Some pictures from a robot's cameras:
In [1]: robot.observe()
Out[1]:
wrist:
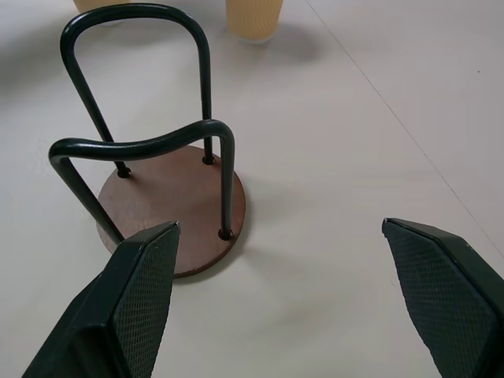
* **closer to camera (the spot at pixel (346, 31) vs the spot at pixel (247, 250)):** the spot at pixel (247, 250)
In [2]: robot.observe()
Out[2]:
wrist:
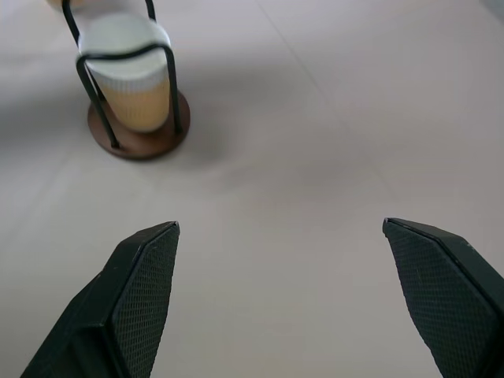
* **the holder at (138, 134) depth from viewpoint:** 31 centimetres
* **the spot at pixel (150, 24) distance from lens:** 25 centimetres
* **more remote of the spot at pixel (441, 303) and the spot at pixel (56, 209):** the spot at pixel (56, 209)
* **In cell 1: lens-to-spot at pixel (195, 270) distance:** 20 centimetres
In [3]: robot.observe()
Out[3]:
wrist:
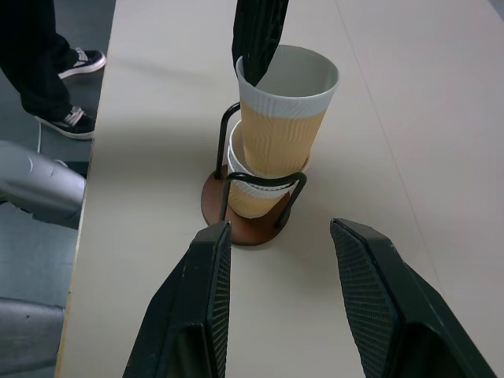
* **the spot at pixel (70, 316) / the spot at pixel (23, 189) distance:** 22 centimetres
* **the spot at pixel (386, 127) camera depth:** 46 centimetres
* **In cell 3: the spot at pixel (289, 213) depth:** 35 centimetres
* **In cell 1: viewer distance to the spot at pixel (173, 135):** 10 centimetres
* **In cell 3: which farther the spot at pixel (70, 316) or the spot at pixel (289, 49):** the spot at pixel (70, 316)
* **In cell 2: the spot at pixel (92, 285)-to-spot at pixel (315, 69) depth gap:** 34 centimetres
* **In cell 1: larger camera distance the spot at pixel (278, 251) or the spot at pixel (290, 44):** the spot at pixel (290, 44)
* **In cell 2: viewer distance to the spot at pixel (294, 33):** 42 centimetres
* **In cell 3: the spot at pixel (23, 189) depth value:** 41 centimetres
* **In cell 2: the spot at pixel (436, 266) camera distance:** 8 centimetres
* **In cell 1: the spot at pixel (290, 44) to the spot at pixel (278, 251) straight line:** 25 centimetres
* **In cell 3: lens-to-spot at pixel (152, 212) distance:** 33 centimetres
